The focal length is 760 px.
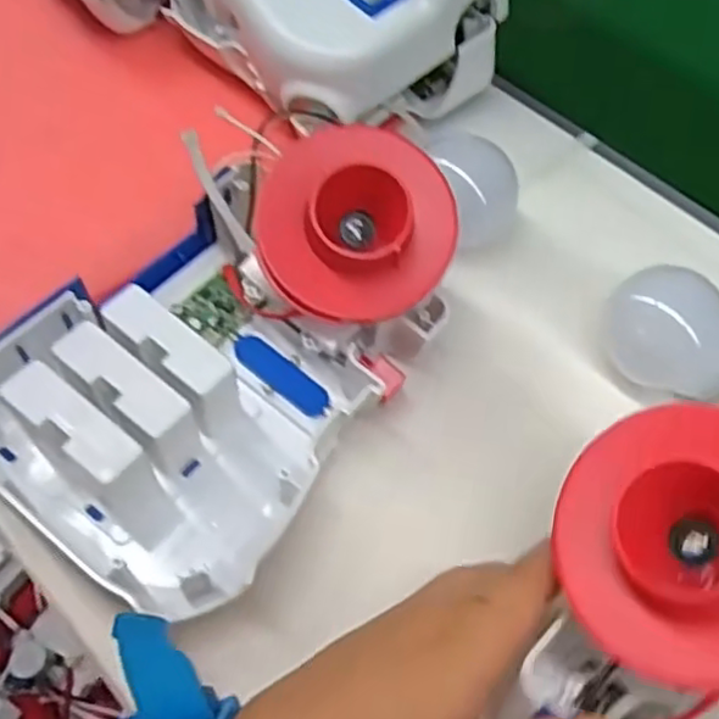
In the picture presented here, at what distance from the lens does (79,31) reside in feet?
1.694

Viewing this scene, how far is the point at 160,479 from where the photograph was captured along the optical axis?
343 millimetres

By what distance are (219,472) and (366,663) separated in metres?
0.128

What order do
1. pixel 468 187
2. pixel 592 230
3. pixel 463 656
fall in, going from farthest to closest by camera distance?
pixel 592 230 → pixel 468 187 → pixel 463 656

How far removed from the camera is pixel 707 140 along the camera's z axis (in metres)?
0.497

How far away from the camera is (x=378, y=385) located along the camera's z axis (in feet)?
1.106

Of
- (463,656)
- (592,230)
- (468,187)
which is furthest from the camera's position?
(592,230)

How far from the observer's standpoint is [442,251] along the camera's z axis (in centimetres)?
33.8

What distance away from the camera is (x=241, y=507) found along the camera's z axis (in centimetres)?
34.5

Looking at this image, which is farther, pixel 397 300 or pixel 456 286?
pixel 456 286

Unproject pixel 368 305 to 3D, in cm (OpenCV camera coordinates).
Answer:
(0.5, -2.5, 33.7)

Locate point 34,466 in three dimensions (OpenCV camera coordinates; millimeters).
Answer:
(-141, 45, 360)

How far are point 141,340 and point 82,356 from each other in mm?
23

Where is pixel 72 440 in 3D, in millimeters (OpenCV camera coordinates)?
(-105, 29, 301)

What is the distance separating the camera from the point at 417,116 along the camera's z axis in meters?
0.456

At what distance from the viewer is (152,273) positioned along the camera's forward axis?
0.391m

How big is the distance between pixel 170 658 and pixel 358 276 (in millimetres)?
162

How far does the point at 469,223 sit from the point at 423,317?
7.3 cm

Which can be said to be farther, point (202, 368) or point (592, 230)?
point (592, 230)

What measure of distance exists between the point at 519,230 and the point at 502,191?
0.040m

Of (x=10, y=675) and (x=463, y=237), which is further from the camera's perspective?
(x=10, y=675)

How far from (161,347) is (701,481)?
0.213 metres

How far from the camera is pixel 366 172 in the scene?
320mm
